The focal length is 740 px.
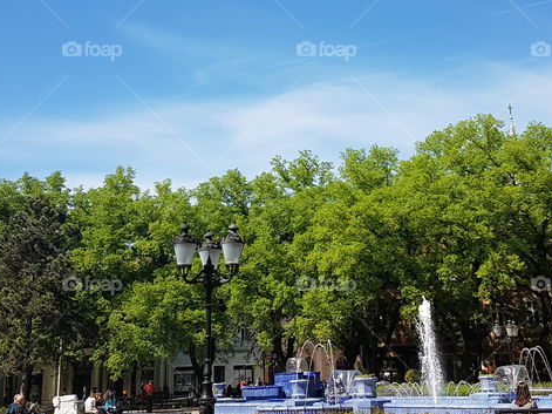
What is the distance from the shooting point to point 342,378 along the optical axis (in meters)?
26.4

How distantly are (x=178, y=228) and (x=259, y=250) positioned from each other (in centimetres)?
614

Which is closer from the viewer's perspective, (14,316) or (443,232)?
(443,232)

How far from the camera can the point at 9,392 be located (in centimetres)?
5409

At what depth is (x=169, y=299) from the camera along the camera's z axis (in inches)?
1548

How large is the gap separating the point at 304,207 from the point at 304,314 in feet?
18.0

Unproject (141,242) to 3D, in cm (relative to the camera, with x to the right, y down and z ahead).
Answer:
(-745, 186, 4168)

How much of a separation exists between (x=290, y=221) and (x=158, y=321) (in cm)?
849

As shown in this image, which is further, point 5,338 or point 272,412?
point 5,338

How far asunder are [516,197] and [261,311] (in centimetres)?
1333

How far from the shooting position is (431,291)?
34113 millimetres

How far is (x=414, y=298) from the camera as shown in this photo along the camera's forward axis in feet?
110

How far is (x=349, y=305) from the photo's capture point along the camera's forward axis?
111 feet

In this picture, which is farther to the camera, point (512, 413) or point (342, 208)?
point (342, 208)

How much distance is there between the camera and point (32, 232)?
44.1 metres

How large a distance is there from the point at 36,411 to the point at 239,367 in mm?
31813

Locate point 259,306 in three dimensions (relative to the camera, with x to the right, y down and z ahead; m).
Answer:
(-0.77, 4.79, 36.92)

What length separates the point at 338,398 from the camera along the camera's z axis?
70.3 feet

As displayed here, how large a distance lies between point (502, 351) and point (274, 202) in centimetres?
1680

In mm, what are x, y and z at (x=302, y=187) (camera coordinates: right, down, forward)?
(1517, -1155, 40927)

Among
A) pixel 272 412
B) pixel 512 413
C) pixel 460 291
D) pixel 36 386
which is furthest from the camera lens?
pixel 36 386

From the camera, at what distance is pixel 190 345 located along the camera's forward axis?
41.7 m

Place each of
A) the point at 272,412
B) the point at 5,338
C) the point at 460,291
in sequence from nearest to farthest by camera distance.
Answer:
1. the point at 272,412
2. the point at 460,291
3. the point at 5,338
